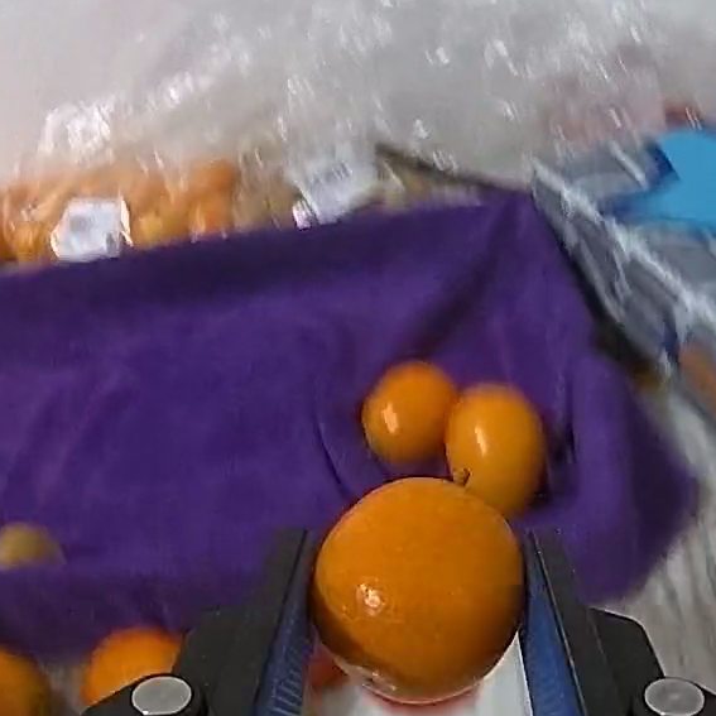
The estimated depth of the tangerine at (419, 567) from the camera is 10.2 centimeters.
The tangerine at (419, 567) measures 3.0 centimeters across.
